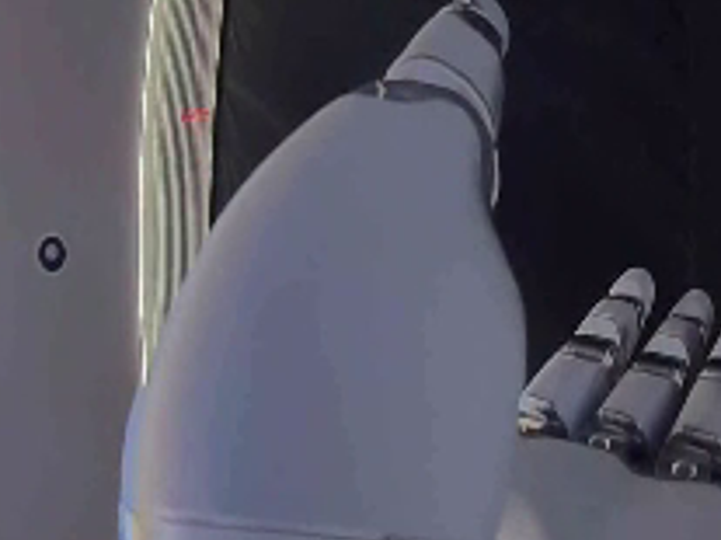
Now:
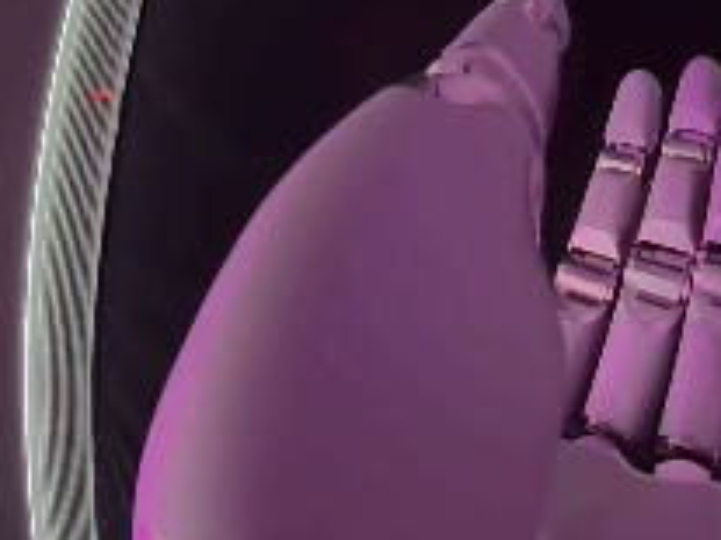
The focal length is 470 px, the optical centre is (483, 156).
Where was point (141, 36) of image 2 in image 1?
[225, 49]
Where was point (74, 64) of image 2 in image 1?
[162, 90]
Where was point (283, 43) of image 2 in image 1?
[367, 48]
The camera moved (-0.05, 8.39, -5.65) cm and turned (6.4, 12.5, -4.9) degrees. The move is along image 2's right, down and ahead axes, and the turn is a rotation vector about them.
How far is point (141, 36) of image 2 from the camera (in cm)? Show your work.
Match in image 1: (225, 49)
Lens distortion: too large to triangulate
Depth by eye ≈ 116.7 cm
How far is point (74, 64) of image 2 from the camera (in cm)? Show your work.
Match in image 1: (162, 90)
Lens distortion: too large to triangulate
Depth by eye ≈ 103.5 cm
